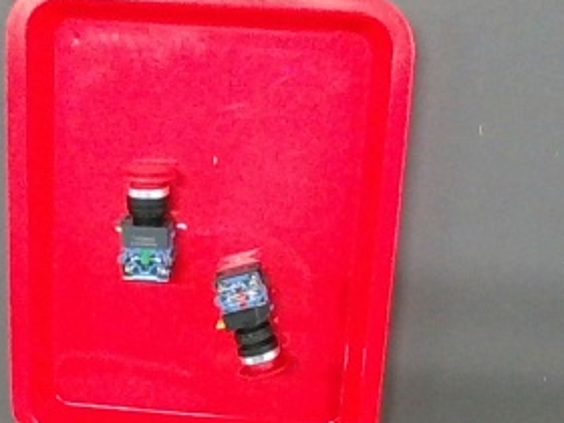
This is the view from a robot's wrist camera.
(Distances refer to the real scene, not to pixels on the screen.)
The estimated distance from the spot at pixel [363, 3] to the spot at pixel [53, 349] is 334mm.
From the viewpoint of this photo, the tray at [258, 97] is 537mm away.
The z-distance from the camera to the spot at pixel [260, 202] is 552mm.
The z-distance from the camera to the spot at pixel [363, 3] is 506mm.
